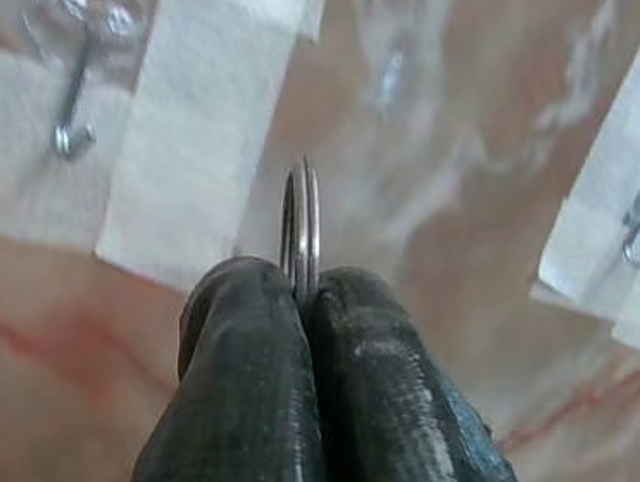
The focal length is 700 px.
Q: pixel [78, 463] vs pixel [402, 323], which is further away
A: pixel [78, 463]
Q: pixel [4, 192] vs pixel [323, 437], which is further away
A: pixel [4, 192]
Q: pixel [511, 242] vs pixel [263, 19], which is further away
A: pixel [511, 242]
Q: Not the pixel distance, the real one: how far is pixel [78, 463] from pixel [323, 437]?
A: 11.2 cm
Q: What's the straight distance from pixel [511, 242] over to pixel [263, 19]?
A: 11.7 cm
